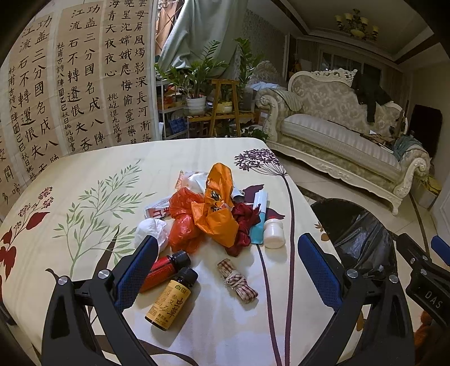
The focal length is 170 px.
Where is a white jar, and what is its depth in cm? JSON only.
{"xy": [274, 233], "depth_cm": 19.2}
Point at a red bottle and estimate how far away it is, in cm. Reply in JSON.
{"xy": [164, 267], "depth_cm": 15.7}
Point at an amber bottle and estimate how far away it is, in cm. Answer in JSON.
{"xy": [171, 299], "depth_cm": 12.7}
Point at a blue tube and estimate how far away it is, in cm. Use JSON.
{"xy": [260, 226], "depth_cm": 21.8}
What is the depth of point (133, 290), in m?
0.069
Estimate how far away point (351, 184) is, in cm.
132.1
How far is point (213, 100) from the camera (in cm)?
114.8
